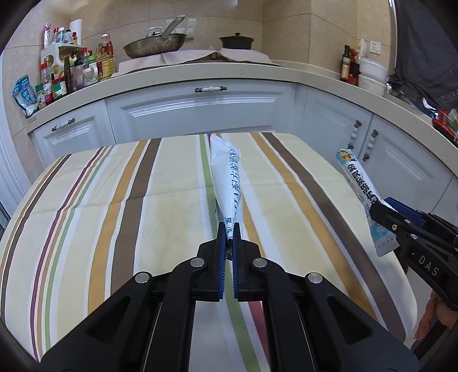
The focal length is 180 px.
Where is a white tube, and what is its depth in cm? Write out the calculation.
Location: (225, 155)
Opposite edges: (213, 187), (240, 186)
Size in pixels = √((240 − 213)² + (187 − 186)²) = 27 px
Physical size ≈ 2.3 cm
Distance from the camera = focal length × physical size / size in pixels = 180 × 2.3 / 27 = 15.3 cm
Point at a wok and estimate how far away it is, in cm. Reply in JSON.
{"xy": [156, 43], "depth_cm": 51.4}
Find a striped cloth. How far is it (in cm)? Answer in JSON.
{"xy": [105, 215], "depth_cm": 21.3}
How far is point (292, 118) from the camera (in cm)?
78.2
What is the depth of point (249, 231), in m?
0.207
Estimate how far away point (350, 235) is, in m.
0.197
